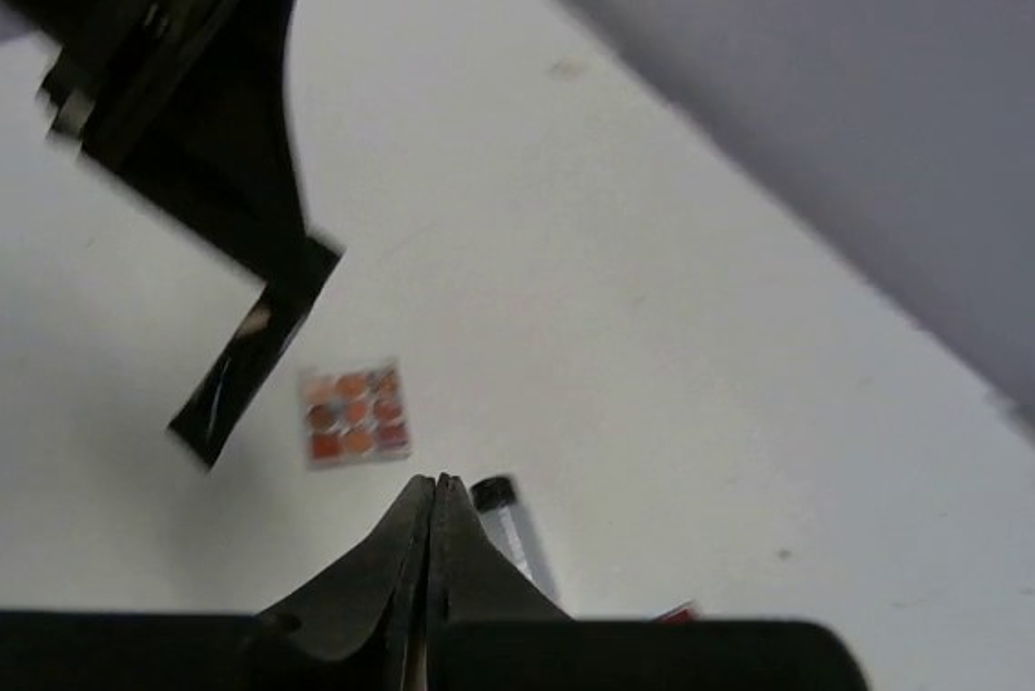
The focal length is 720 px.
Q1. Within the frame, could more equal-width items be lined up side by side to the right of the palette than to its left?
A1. yes

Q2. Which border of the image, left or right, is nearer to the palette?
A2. left

